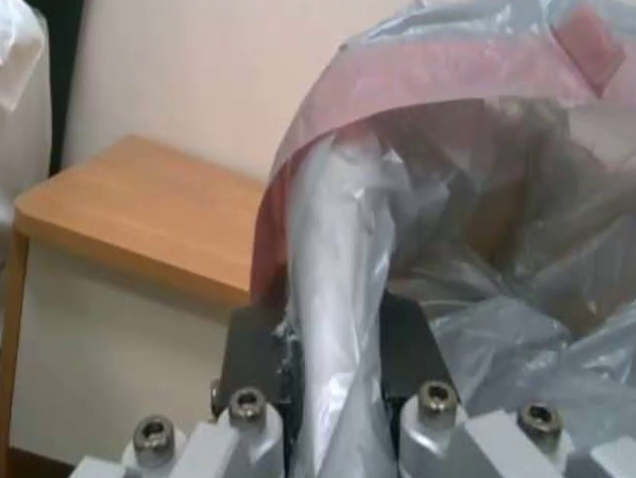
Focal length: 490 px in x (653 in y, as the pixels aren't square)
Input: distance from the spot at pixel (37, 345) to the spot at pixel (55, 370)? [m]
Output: Approximately 0.021 metres.
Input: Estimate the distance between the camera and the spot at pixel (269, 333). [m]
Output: Approximately 0.122 metres.
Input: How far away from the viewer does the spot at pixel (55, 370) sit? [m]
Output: The depth is 0.385 metres.
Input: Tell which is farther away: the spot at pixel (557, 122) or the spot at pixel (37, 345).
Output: It's the spot at pixel (37, 345).
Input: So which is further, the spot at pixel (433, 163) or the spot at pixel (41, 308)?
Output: I'd go with the spot at pixel (41, 308).
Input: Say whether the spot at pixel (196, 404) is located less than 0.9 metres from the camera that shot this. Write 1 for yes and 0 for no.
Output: 1
